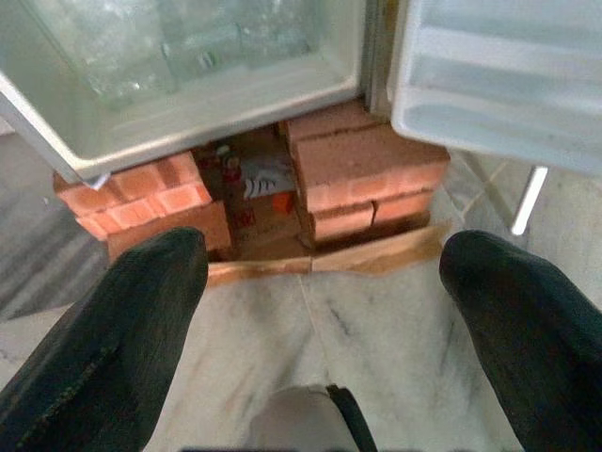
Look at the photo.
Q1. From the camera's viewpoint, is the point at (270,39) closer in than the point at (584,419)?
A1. No

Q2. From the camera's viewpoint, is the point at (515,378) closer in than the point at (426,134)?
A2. Yes

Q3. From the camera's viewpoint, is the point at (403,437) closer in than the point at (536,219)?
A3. Yes

